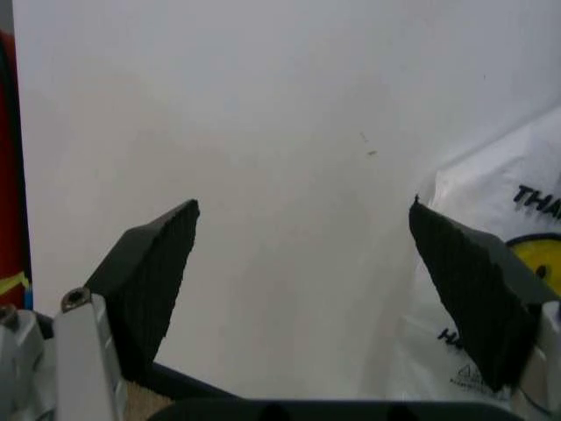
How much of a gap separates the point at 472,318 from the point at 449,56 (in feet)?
1.16

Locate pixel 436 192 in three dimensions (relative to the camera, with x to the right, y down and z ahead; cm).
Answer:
(21.7, -2.1, 39.0)

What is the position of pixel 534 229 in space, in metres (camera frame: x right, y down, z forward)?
(0.313, 0.015, 0.348)

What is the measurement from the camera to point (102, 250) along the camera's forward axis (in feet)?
1.62

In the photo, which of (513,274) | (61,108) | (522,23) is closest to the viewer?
(513,274)

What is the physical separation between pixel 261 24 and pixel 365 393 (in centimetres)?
46.5

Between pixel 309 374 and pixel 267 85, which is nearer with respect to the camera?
pixel 267 85

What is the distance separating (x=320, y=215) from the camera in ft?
1.41

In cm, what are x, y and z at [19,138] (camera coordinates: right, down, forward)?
(-42.6, -9.2, 46.4)

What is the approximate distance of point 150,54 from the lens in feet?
1.32

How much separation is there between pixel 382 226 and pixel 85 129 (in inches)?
18.51

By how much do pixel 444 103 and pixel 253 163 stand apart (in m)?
0.27

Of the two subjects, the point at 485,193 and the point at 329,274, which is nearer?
the point at 485,193

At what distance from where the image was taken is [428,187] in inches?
15.74

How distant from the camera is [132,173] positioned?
0.45 m

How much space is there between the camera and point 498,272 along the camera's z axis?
0.263 ft

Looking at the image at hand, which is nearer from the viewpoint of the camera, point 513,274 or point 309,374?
point 513,274

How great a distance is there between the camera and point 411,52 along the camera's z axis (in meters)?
0.36

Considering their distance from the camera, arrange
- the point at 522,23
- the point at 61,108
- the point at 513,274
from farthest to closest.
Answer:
the point at 61,108, the point at 522,23, the point at 513,274

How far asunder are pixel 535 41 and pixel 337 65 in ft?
0.77

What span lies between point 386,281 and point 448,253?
36.1 cm

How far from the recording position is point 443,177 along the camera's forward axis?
0.39m

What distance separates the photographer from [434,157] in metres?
0.39
